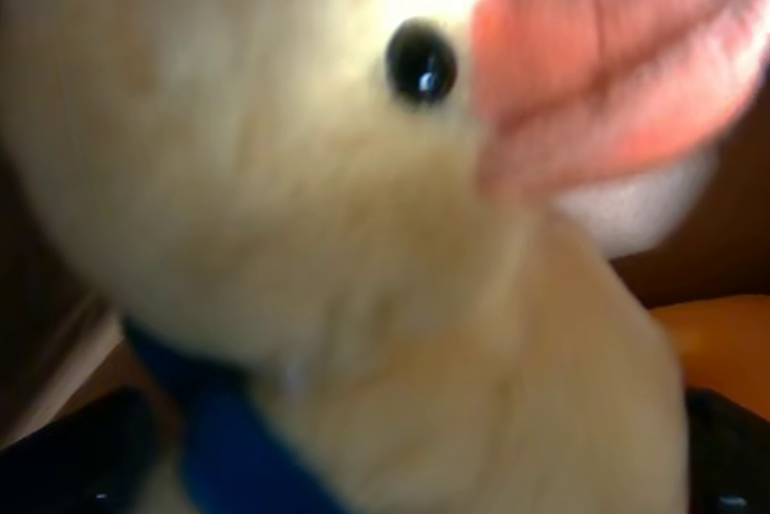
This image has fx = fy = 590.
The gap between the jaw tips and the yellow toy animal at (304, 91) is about 2 inches.
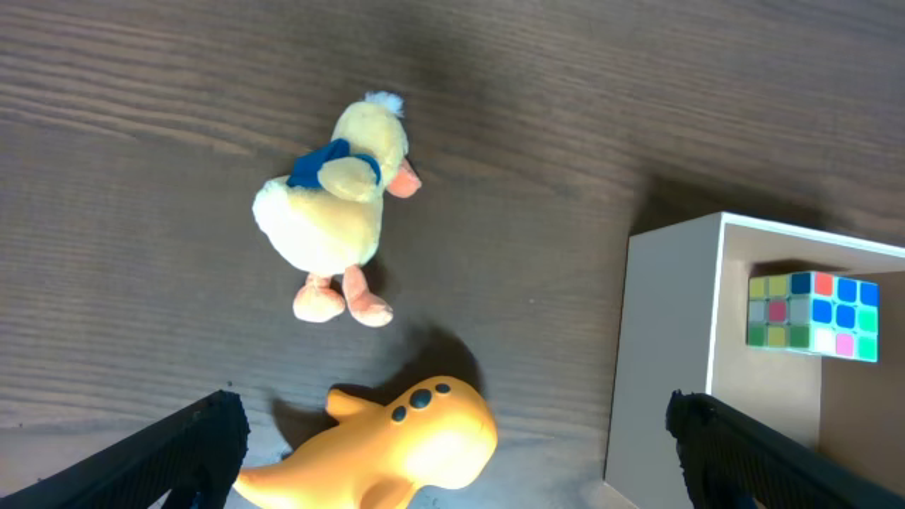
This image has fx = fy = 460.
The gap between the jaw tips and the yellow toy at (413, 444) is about 7 inches.
